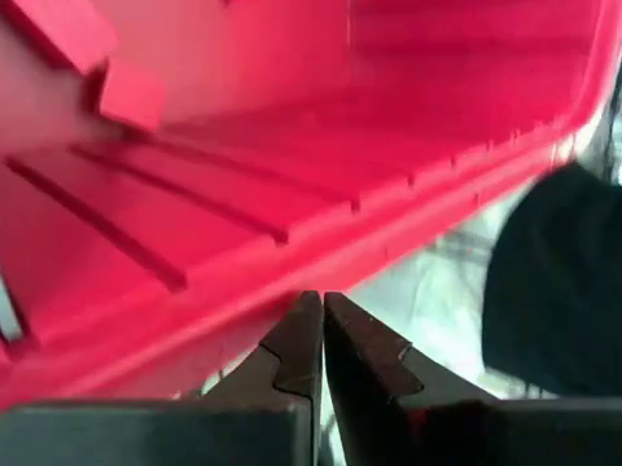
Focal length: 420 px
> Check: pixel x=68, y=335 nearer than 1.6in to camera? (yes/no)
No
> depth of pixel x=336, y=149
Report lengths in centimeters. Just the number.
17.4
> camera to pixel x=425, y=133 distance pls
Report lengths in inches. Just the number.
7.6
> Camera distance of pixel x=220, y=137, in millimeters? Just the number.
187
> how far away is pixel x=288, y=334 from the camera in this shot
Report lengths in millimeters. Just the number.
79
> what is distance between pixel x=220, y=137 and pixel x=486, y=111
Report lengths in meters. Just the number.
0.145
